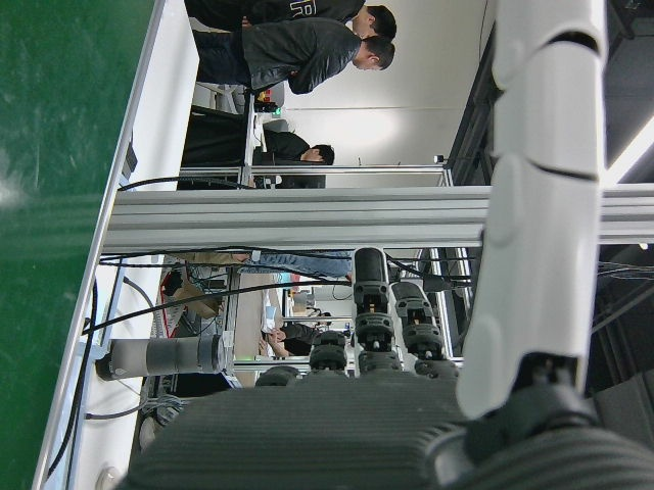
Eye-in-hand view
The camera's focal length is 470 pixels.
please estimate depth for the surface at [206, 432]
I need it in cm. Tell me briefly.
Measured from the camera, the surface at [206, 432] is 8.5 cm away.
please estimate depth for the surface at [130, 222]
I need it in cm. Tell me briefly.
Measured from the camera, the surface at [130, 222] is 48.8 cm away.
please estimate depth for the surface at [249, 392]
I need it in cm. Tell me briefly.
Measured from the camera, the surface at [249, 392] is 9.7 cm away.
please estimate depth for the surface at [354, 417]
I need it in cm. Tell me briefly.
Measured from the camera, the surface at [354, 417] is 8.8 cm away.
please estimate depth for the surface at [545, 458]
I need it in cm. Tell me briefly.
Measured from the camera, the surface at [545, 458] is 6.6 cm away.
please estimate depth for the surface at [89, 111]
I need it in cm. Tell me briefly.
Measured from the camera, the surface at [89, 111] is 30.9 cm away.
